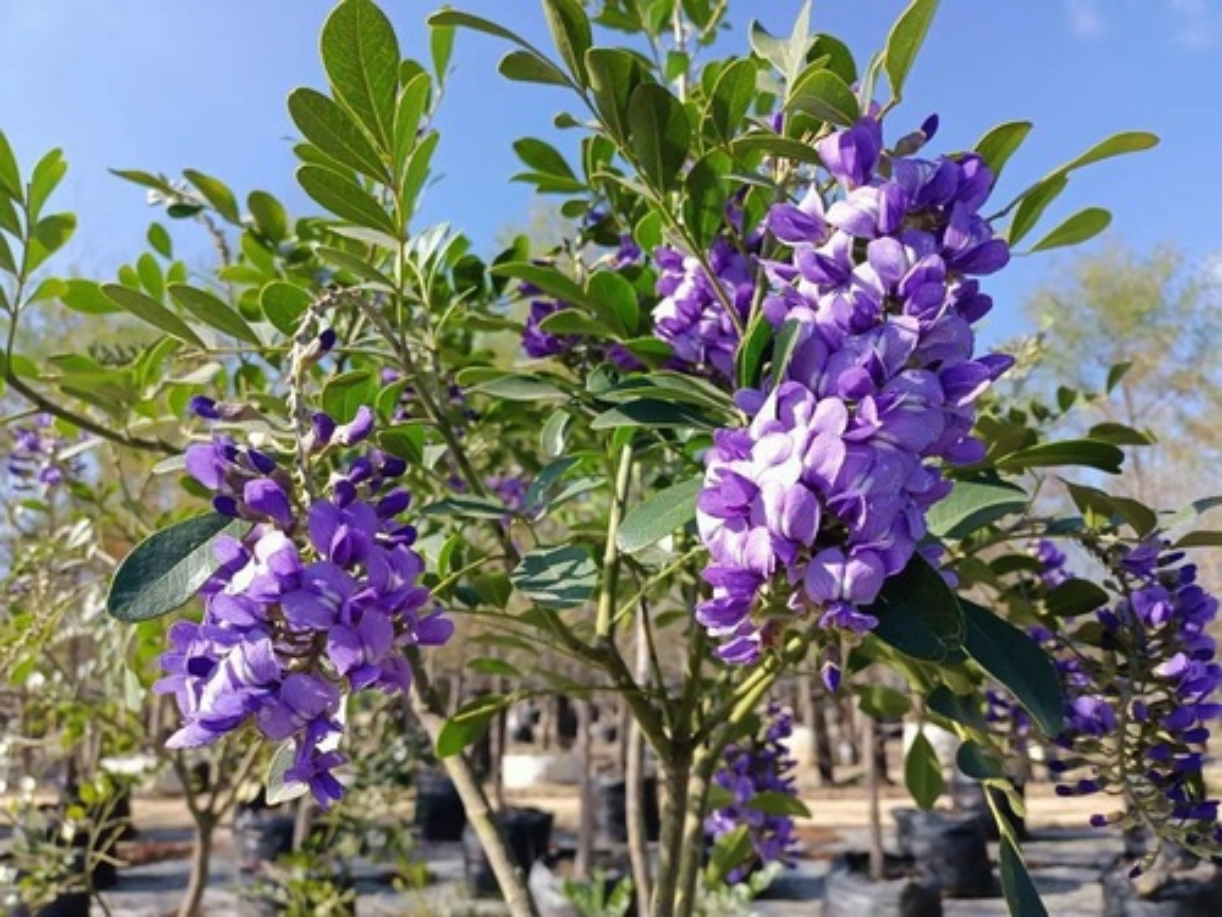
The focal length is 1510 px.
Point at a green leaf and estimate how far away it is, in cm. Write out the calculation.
Pixel: (1061, 177)
Endpoints: (1008, 233), (1140, 130)
Apparent size = √((1140 - 1008)² + (233 - 130)²) = 167 px
Actual size ≈ 5.8 cm
Depth = focal length × actual size / apparent size = 1510 × 5.8 / 167 = 52.4 cm
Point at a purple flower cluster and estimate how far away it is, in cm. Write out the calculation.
Pixel: (854, 392)
Endpoints: (751, 661), (927, 162)
Apparent size = √((927 - 751)² + (661 - 162)²) = 529 px
Actual size ≈ 14.2 cm
Depth = focal length × actual size / apparent size = 1510 × 14.2 / 529 = 40.5 cm
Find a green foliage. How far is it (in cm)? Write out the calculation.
Pixel: (167, 568)
Endpoints: (111, 612), (230, 519)
Apparent size = √((230 - 111)² + (612 - 519)²) = 151 px
Actual size ≈ 4.3 cm
Depth = focal length × actual size / apparent size = 1510 × 4.3 / 151 = 43.0 cm
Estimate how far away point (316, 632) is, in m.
0.402
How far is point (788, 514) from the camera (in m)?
0.385
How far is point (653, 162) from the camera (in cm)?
49.0
